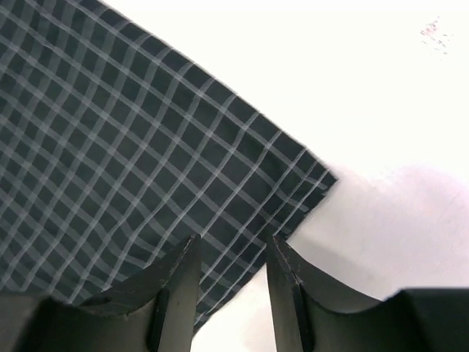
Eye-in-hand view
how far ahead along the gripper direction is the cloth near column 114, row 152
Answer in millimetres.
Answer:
approximately 70 millimetres
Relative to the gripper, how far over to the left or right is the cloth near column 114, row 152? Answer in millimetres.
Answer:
left 74 millimetres
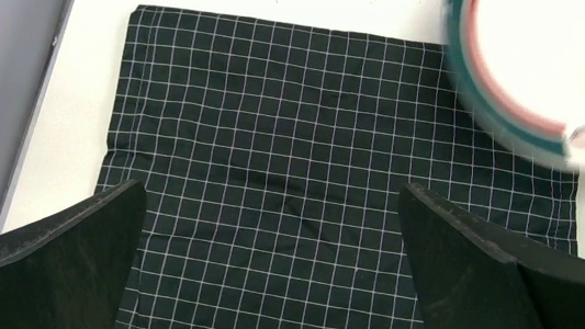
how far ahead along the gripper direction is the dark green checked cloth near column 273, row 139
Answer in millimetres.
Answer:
approximately 152 millimetres
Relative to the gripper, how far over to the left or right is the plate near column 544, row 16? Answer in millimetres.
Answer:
right 179 millimetres
